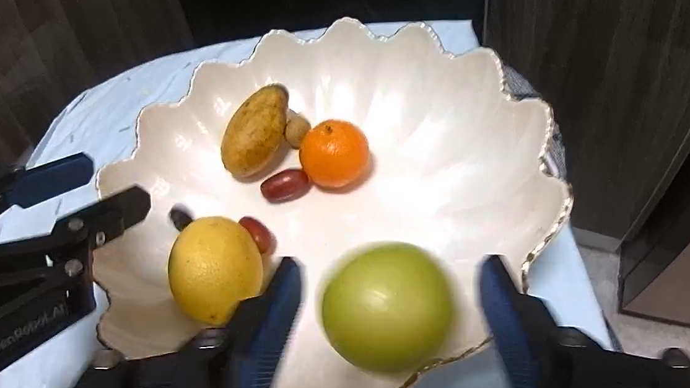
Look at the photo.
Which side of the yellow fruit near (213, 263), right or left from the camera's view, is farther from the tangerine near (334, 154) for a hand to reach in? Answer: Left.
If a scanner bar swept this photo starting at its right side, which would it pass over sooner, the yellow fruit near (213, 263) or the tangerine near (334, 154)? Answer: The tangerine.
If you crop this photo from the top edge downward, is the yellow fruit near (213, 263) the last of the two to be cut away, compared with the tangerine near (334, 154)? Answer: Yes.
